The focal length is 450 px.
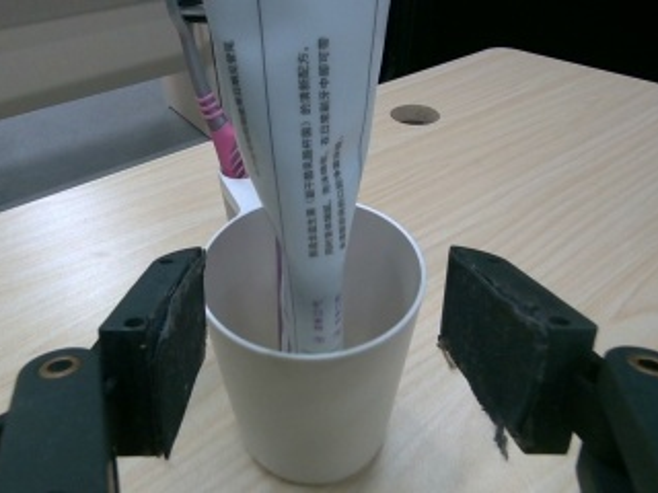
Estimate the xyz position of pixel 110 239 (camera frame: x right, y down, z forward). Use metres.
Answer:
(-0.159, -0.005, 0.311)

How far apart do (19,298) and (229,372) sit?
20.5 cm

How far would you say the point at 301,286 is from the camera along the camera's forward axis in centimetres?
12.7

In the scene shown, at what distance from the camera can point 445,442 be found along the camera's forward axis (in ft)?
0.667

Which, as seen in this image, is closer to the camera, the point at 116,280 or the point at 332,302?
the point at 332,302

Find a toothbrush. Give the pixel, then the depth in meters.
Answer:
(204, 97), 0.173 meters

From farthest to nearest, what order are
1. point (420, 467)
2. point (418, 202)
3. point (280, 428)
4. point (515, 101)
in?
1. point (515, 101)
2. point (418, 202)
3. point (420, 467)
4. point (280, 428)

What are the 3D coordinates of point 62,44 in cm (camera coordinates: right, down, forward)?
(-78.4, -59.8, 124.2)

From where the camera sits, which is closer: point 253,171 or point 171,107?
point 253,171

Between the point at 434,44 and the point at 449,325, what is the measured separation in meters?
1.488

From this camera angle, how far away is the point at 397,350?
0.139 metres

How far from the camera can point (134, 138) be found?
5.967ft

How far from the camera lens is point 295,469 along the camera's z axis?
0.178 meters

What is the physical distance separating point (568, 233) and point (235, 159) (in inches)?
9.46

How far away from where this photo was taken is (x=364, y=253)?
0.178m

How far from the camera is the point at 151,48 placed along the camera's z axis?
1.396 m

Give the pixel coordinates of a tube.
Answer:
[307,155]

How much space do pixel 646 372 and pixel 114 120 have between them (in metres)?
2.233

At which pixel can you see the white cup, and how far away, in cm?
(313, 415), 14.5 cm

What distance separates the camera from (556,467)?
0.645 ft
